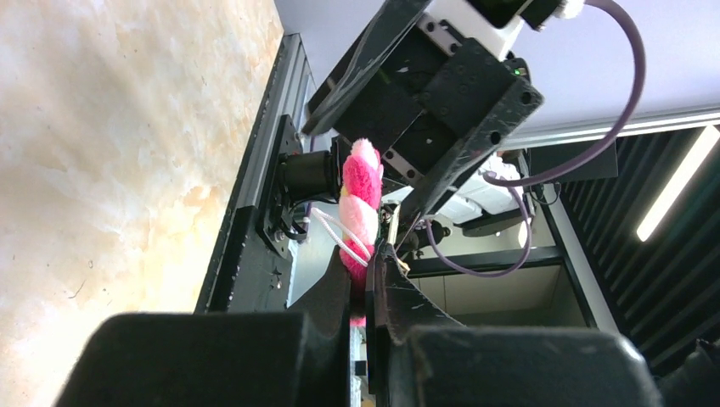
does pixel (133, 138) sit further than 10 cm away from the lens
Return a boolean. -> true
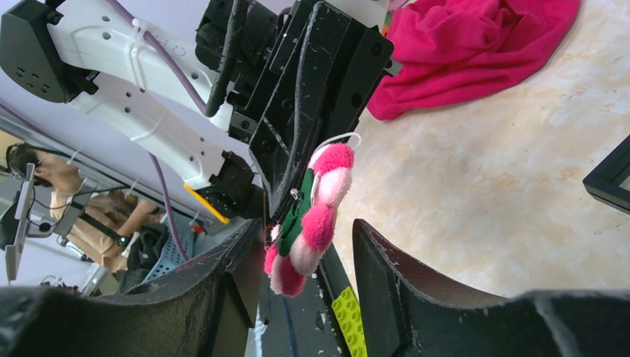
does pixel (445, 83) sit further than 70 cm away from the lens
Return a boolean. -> false
